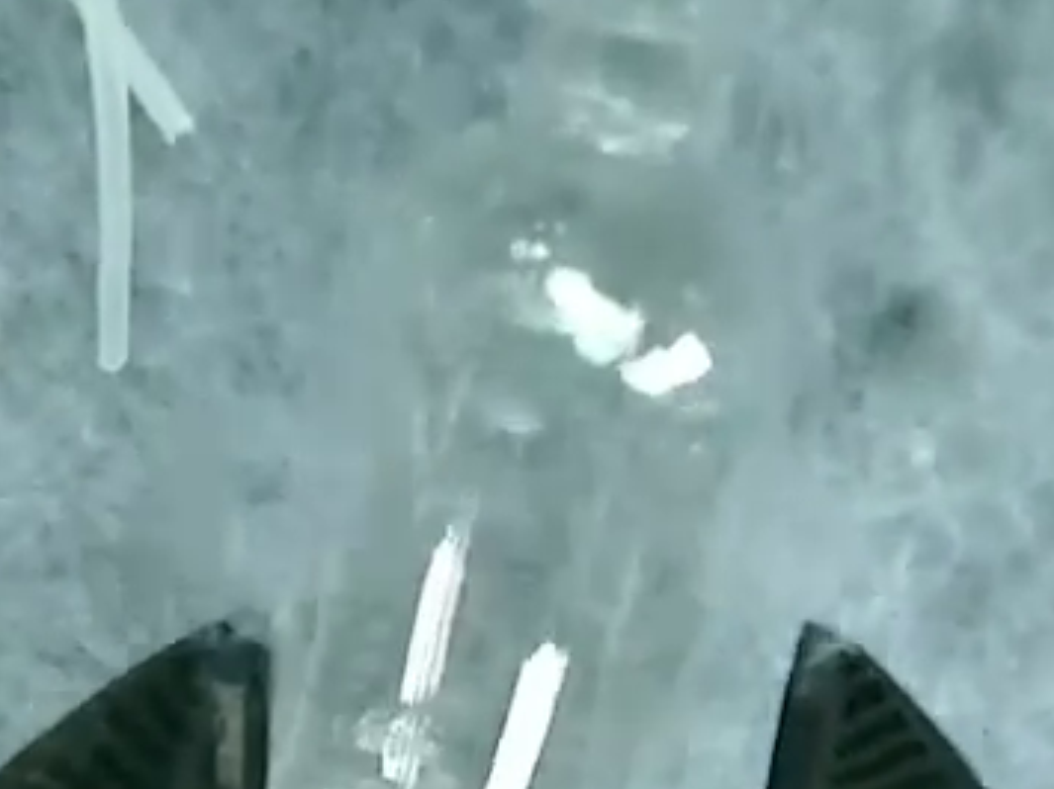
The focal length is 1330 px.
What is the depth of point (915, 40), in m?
0.124
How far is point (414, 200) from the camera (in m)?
0.133
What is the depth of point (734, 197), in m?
0.131
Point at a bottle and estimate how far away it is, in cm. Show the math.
Location: (488, 642)
Edge pixels: (360, 510), (695, 600)
Apparent size = √((695 − 360)² + (600 − 510)²) = 347 px
Actual size ≈ 4.0 cm
Distance = focal length × actual size / apparent size = 1330 × 4.0 / 347 = 15.3 cm
